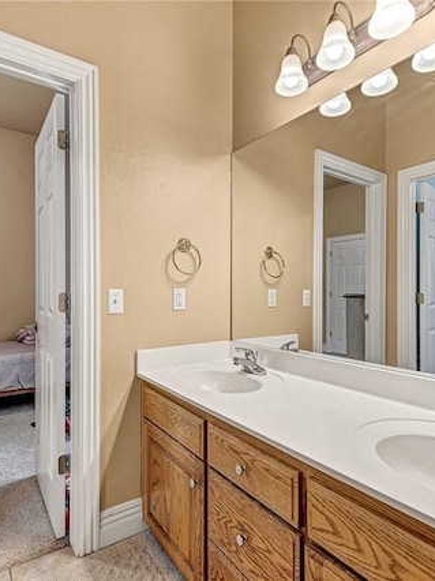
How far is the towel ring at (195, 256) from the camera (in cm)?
193.4
